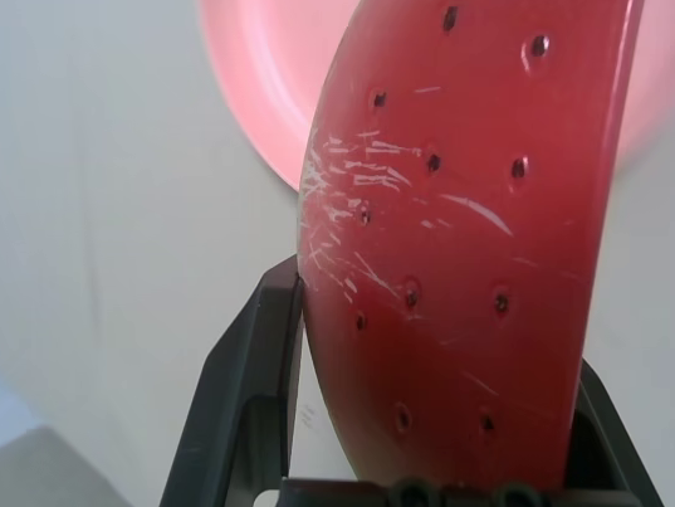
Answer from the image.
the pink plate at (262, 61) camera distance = 7.9 inches
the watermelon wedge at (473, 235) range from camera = 2.7 inches
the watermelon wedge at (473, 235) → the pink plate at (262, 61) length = 6.3 inches
